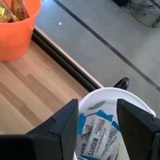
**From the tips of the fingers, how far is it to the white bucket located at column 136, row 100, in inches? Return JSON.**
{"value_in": 5.8}

